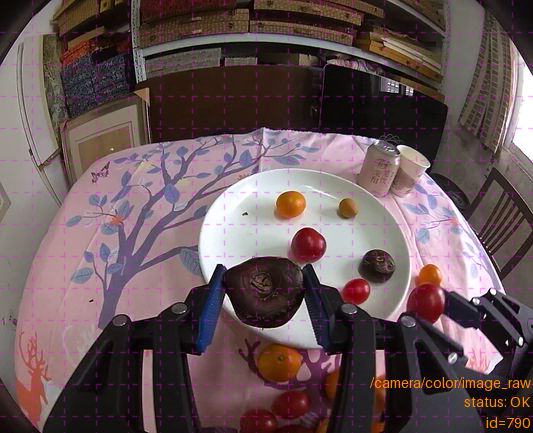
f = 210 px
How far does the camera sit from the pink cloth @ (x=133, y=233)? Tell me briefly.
About 25.7 cm.

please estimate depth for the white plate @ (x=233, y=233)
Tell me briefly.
About 25.6 cm from the camera.

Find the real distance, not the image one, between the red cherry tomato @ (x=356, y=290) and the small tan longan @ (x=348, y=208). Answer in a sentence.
That's roughly 13.2 cm.

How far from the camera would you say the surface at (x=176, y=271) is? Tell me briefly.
Roughly 22.2 cm from the viewpoint.

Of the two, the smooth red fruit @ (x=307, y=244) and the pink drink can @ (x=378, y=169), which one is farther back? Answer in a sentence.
The pink drink can is deeper.

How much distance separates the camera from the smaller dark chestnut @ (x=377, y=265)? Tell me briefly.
About 20.2 cm from the camera.

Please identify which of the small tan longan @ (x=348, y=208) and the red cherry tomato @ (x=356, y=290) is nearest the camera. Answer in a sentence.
The nearer one is the red cherry tomato.

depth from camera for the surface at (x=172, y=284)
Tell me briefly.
Maybe 20.9 cm.

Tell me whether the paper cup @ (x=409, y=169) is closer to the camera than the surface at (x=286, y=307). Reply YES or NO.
NO.

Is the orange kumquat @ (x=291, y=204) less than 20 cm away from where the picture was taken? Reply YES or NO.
NO.

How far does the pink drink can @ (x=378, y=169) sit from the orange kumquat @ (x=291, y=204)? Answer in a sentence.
That's roughly 17.5 cm.

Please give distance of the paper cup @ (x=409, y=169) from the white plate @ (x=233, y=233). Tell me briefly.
Approximately 31.7 cm.

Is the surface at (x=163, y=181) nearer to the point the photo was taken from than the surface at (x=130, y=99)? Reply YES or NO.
YES.

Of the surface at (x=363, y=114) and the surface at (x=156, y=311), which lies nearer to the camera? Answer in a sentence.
It looks like the surface at (x=156, y=311) is nearer.

